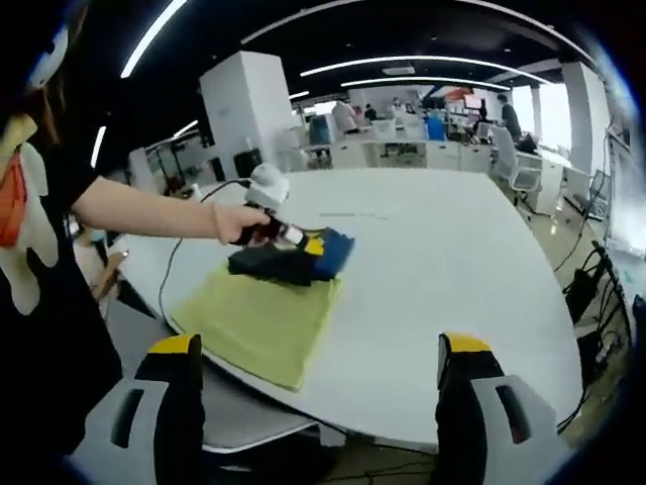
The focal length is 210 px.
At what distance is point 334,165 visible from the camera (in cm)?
253.7

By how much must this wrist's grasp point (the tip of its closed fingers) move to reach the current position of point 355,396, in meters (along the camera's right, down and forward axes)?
(0.040, 0.155, 0.109)

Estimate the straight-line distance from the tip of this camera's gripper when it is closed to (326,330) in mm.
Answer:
239

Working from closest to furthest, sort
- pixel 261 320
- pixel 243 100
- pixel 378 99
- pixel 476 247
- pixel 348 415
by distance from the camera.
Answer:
1. pixel 348 415
2. pixel 261 320
3. pixel 476 247
4. pixel 243 100
5. pixel 378 99

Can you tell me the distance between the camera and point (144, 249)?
85.4 centimetres

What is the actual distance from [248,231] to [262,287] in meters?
0.162

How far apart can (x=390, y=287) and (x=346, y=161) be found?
236.1 centimetres

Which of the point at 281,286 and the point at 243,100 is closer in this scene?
the point at 281,286

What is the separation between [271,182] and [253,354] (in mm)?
298

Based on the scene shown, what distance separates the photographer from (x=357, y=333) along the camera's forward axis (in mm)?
329

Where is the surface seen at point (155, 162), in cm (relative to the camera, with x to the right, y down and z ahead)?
(-474.1, -236.9, 456.4)

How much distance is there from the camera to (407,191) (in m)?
0.795

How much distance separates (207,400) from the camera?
24.5 cm

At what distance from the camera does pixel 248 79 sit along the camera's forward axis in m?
2.279

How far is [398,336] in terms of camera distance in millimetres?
305

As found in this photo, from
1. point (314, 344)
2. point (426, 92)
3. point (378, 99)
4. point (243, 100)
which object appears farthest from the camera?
point (378, 99)

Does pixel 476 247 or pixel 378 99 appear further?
pixel 378 99

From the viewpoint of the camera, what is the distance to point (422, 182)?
2.810 ft

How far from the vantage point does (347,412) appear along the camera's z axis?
217 mm

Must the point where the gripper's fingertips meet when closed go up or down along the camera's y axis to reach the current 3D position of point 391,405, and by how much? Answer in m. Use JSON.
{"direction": "down", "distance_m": 0.160}

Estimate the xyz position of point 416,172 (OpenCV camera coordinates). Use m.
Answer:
(0.510, -0.373, 0.995)

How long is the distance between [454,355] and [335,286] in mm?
359

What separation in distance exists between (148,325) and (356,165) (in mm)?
2565

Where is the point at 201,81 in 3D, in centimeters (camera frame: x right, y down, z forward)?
(-199.5, -275.5, 243.4)

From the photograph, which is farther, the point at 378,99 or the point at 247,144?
the point at 378,99

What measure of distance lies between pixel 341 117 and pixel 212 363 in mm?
4396

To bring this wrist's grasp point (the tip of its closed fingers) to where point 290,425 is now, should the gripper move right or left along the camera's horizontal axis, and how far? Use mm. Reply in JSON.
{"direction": "left", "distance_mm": 50}
